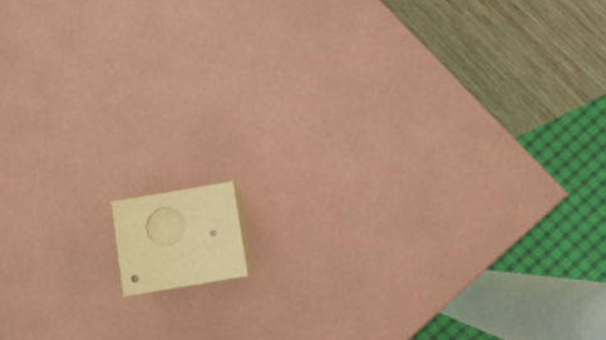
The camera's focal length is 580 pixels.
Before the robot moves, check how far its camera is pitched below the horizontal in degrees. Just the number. 82
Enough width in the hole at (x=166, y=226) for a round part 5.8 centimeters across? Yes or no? No
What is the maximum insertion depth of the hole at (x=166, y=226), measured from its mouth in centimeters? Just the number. 0.4
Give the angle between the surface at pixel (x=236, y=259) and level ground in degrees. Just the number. 0
